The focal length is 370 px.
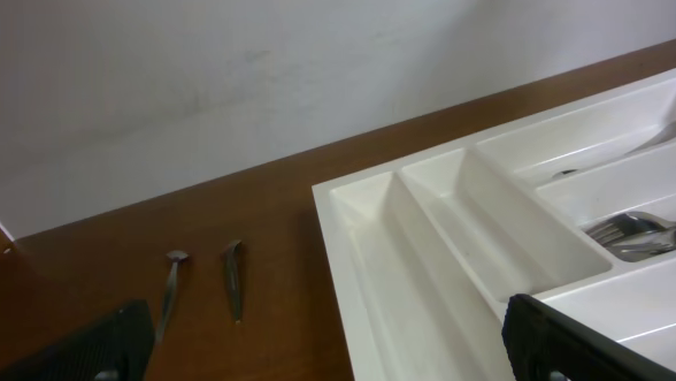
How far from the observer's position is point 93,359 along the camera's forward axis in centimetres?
7.2

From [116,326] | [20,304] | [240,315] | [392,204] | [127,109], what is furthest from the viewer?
[127,109]

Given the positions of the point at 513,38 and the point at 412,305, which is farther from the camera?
the point at 513,38

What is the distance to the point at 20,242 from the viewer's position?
24.70 inches

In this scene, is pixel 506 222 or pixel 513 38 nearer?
pixel 506 222

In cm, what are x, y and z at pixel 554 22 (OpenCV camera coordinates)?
(33.6, -26.1, 57.6)

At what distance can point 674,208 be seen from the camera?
1.023ft

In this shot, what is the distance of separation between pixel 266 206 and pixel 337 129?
191 millimetres

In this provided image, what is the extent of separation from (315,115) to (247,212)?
198 mm

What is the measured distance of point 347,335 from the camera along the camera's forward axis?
22.9 centimetres

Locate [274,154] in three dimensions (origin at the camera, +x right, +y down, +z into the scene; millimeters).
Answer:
(-107, -60, 623)

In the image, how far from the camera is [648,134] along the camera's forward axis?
0.41 meters

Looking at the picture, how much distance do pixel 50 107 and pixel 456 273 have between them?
2.010 ft

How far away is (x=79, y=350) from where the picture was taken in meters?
0.07

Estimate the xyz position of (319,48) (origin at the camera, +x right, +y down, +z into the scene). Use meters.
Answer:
(-0.028, -0.211, 0.553)

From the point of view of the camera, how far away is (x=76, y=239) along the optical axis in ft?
1.89

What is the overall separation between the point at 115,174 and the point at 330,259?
48.1cm

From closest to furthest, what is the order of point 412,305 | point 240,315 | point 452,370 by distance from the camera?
point 452,370 → point 412,305 → point 240,315

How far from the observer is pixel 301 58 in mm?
556

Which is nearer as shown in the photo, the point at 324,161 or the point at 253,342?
the point at 253,342

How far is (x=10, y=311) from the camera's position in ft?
1.49

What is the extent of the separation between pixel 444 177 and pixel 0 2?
0.61m

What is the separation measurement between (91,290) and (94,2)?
379mm
